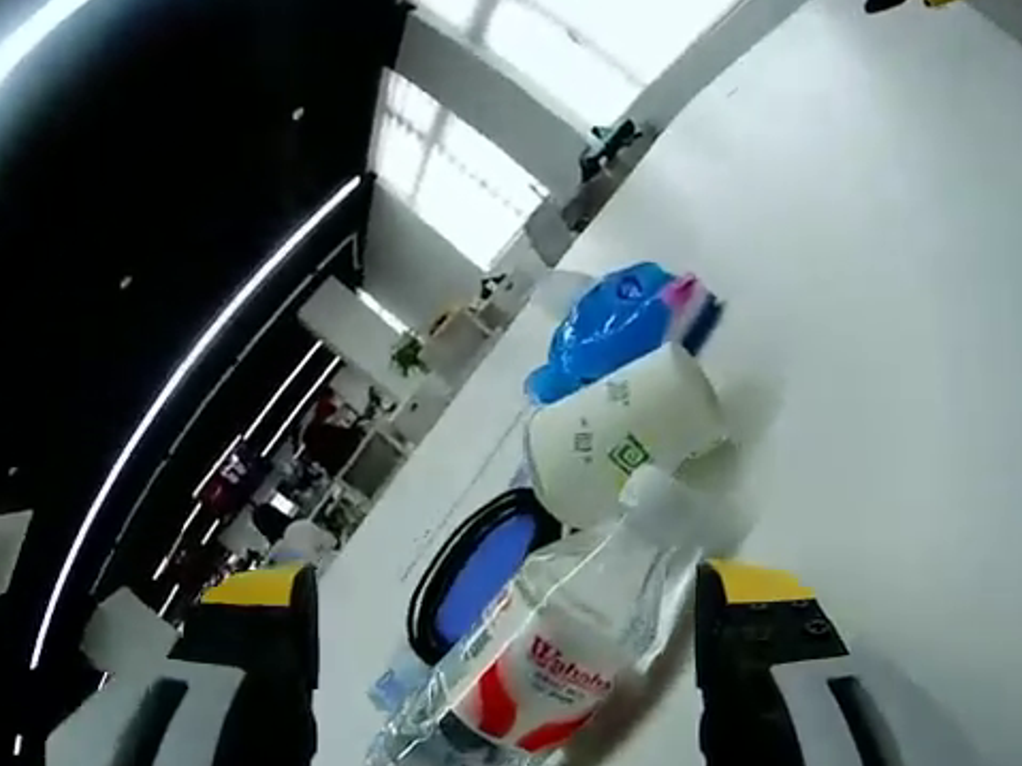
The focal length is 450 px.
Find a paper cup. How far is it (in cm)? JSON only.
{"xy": [656, 415], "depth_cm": 19.1}
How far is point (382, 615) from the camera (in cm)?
43.0
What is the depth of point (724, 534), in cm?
16.5
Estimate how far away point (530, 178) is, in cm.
375.2
